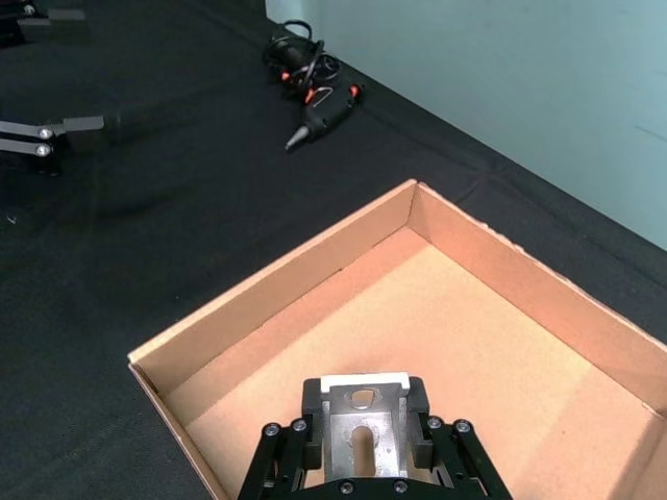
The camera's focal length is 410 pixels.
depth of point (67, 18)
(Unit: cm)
Approx. 22.9 cm.

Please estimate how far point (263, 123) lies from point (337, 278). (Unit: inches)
Approx. 7.6 in.

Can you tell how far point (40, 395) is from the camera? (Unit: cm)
Approx. 21.0 cm.

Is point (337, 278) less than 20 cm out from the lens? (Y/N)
N.

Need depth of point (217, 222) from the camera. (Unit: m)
Approx. 0.298 m.

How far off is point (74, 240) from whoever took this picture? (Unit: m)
Approx. 0.279 m.

